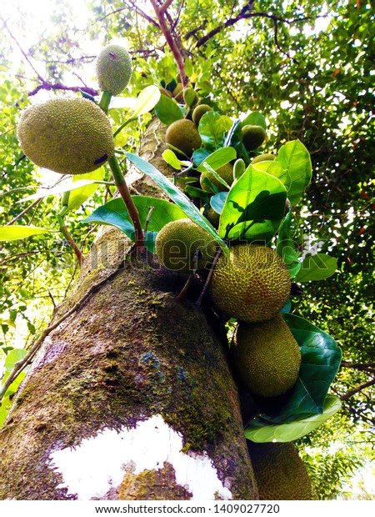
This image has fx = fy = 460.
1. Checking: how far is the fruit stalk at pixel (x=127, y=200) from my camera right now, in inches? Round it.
Estimated at 27 inches.
